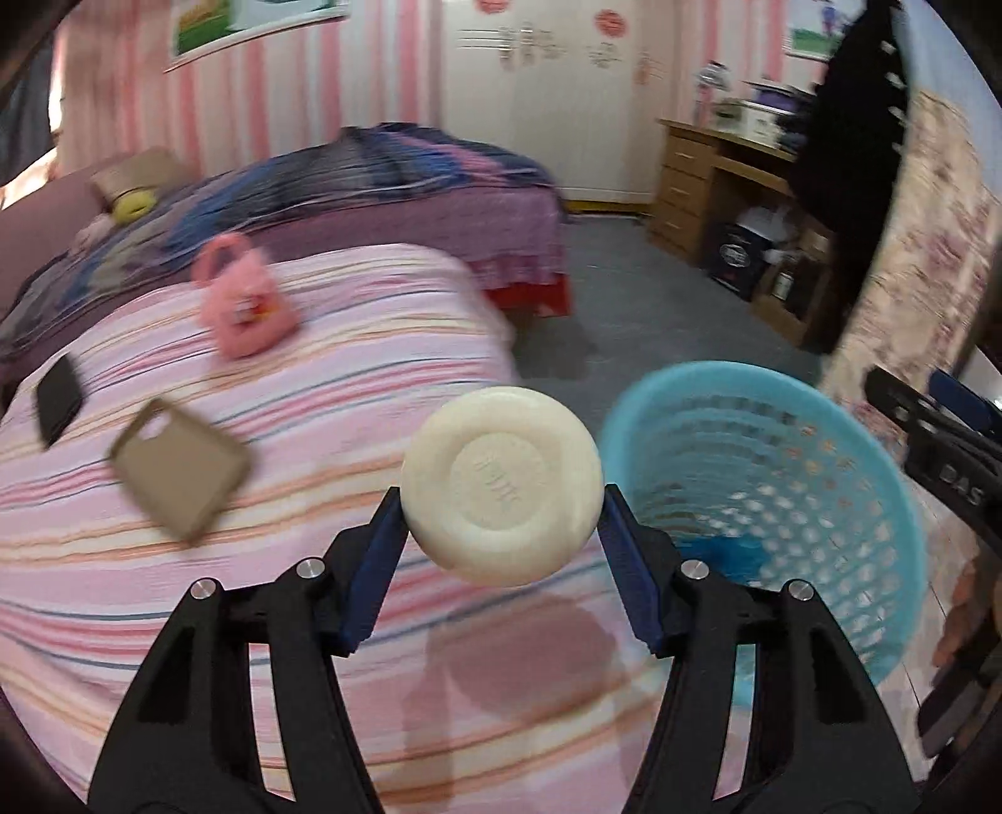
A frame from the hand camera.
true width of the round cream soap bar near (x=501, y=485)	56 mm.
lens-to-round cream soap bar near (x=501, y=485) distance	100 mm.
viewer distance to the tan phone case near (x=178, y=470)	178 mm.
